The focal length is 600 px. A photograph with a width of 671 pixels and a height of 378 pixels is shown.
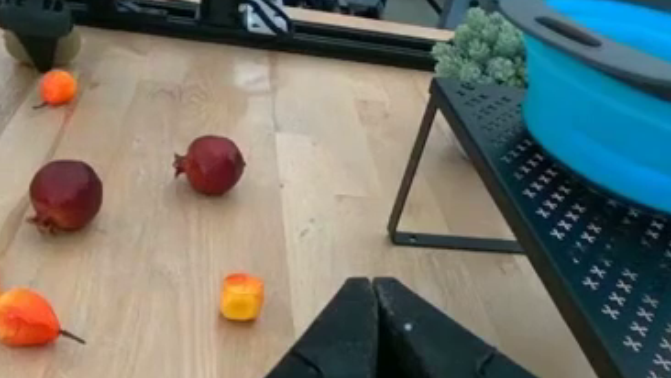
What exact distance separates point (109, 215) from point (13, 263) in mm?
76

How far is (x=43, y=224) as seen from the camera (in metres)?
0.39

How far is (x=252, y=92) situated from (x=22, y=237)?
0.32m

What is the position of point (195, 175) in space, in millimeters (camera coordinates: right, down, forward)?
(-110, -10, 461)

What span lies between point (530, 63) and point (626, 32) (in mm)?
110

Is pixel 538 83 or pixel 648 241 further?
pixel 538 83

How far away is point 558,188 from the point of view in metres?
0.31

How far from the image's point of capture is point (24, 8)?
511 mm

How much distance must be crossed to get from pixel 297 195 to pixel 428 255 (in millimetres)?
119

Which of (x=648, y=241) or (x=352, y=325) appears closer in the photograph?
(x=352, y=325)

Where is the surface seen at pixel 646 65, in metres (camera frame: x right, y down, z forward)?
(0.122, -0.049, 0.239)

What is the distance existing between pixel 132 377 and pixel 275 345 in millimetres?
86

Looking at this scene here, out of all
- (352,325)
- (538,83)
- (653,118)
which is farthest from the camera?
(538,83)

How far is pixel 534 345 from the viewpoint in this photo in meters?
0.41

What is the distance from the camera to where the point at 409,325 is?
83 mm

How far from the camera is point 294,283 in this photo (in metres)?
0.41

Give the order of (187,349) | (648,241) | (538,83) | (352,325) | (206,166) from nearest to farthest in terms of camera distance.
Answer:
(352,325) → (648,241) → (538,83) → (187,349) → (206,166)

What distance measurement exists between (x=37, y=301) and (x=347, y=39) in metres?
0.58

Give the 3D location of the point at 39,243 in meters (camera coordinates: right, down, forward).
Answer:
(-0.201, 0.037, 0.391)

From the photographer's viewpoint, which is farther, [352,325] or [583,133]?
[583,133]

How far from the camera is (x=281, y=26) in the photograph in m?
0.77

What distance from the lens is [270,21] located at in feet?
2.49

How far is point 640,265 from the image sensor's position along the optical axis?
26.9cm
